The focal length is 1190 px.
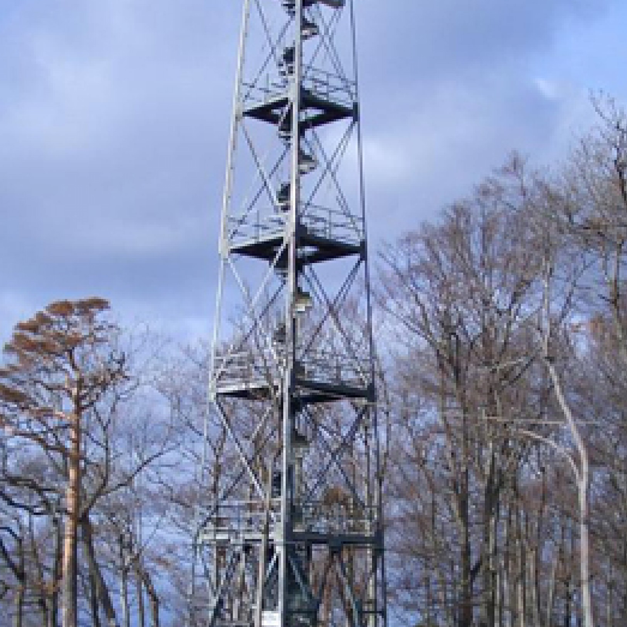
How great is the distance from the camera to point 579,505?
1223 inches

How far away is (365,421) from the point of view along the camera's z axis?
34.3 m

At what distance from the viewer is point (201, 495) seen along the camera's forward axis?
3731cm

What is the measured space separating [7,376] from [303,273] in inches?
398

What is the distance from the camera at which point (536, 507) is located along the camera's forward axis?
40.6 metres

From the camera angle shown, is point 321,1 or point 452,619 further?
point 452,619

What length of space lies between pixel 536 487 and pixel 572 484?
49.3 inches

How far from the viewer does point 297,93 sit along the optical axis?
3075cm

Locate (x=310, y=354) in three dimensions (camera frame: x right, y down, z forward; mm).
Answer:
(-84, 1122, 32286)

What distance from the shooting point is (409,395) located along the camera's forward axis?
36460mm

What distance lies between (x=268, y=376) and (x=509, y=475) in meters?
10.4

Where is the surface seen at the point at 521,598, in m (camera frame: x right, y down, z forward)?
(6.67, 9.13, 38.44)

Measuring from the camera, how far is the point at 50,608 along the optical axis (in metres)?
40.5

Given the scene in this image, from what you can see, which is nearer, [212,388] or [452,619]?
[212,388]

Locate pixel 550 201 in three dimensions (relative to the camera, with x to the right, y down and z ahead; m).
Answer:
(5.50, -2.61, 27.82)

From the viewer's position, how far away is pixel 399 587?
40819mm

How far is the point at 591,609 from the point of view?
29.4m

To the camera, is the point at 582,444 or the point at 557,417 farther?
the point at 557,417

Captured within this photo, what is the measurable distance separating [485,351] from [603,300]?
509 cm

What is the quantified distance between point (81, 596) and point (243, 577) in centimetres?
1450

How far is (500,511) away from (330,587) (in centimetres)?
674
